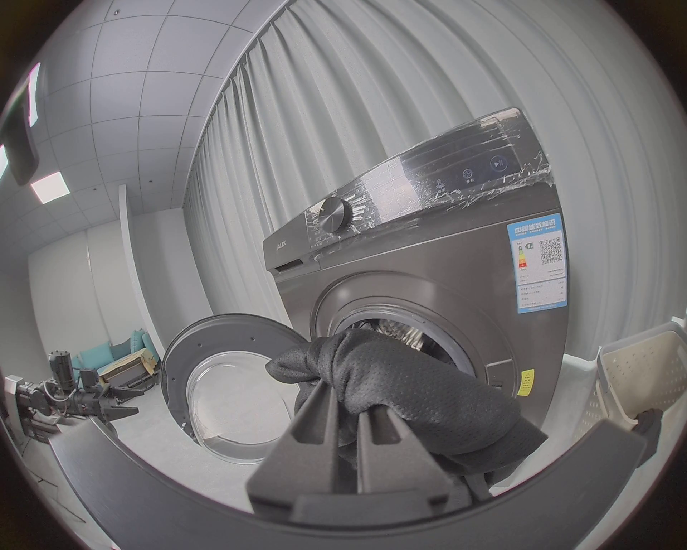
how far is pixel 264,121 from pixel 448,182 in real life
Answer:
Roughly 147.6 centimeters in a straight line.
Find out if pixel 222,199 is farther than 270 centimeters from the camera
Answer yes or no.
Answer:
no
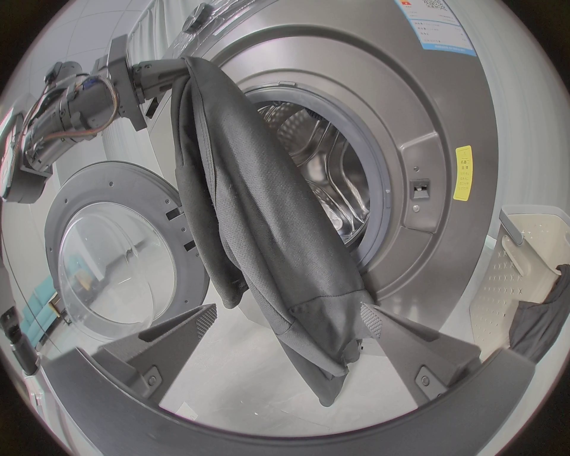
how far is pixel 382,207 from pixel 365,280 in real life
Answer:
Roughly 12.3 centimeters in a straight line.
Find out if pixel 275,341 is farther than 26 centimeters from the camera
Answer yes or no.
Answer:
yes
